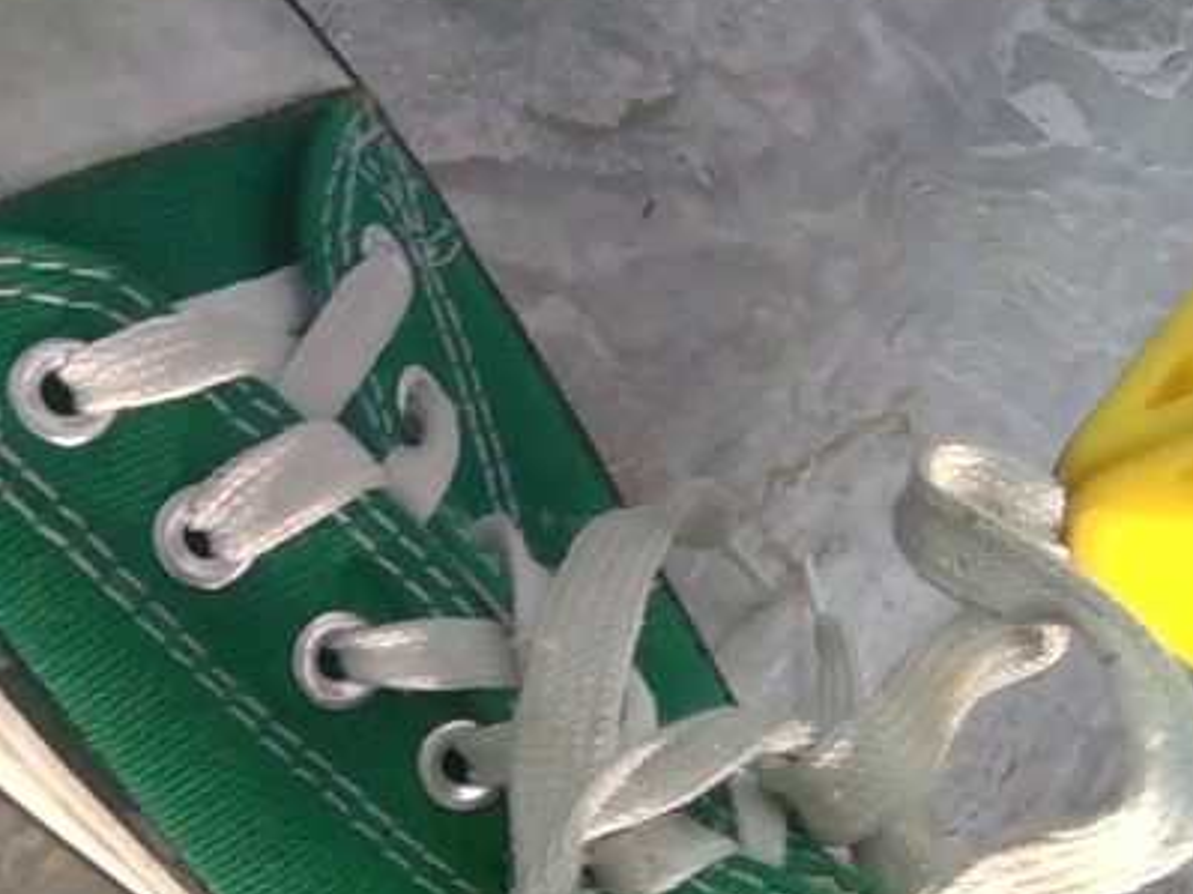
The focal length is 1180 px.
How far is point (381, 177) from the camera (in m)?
0.138
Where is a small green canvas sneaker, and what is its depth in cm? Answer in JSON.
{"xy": [106, 384], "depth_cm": 10.6}
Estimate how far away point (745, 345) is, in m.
0.219
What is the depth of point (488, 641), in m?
0.117
